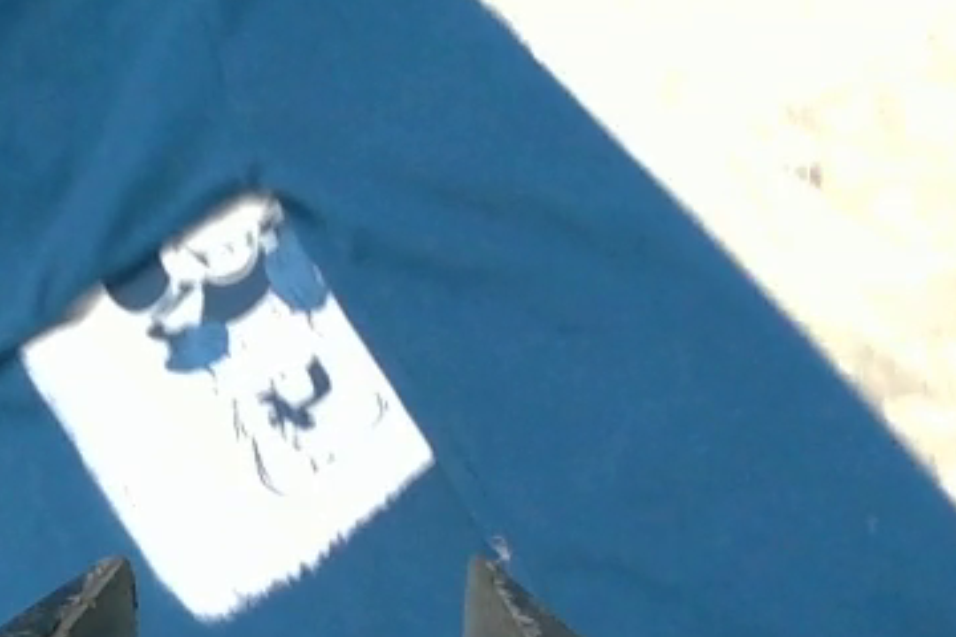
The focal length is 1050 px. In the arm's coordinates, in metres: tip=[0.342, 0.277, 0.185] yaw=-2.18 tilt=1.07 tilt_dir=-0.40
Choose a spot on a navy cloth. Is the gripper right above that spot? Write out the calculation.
Navy cloth: at (88, 38)
Spot straight below the gripper: (525, 605)
Gap right in the image ≈ -0.151 m
Gap up in the image ≈ 0.203 m
Image right, in the arm's axes = (cos(yaw), sin(yaw)) = (cos(-2.18), sin(-2.18)) = (-0.572, -0.820)
Image up, in the arm's axes = (-sin(yaw), cos(yaw)) = (0.820, -0.572)
Move = gap right * image right + gap up * image up = -0.151 * (-0.572, -0.820) + 0.203 * (0.820, -0.572) = (0.253, 0.008) m
Target = tip + move = (0.342, 0.277) + (0.253, 0.008) = (0.595, 0.285) m
Length of the move = sqrt(0.253^2 + 0.008^2) = 0.253 m
Lined up (within 0.02 m)? 0.253 >= 0.02, so no
